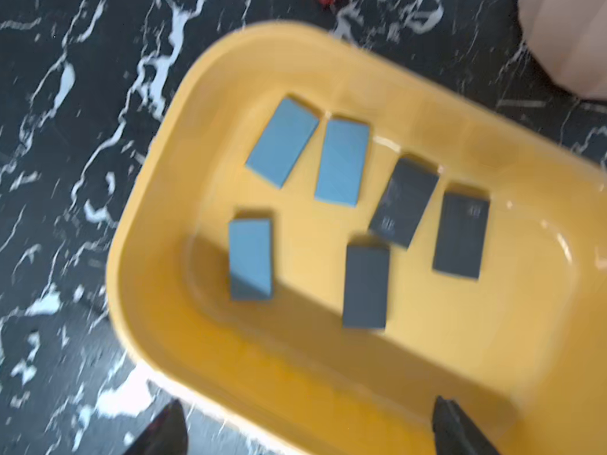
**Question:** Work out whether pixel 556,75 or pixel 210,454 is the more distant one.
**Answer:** pixel 210,454

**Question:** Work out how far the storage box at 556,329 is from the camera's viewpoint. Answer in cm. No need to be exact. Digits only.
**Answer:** 22

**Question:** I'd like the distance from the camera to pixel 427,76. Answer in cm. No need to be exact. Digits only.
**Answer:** 23

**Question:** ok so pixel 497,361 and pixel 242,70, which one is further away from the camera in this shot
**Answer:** pixel 497,361

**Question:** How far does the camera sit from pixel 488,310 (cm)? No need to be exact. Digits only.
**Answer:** 23

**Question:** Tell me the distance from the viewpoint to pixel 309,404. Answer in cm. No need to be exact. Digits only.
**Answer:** 21

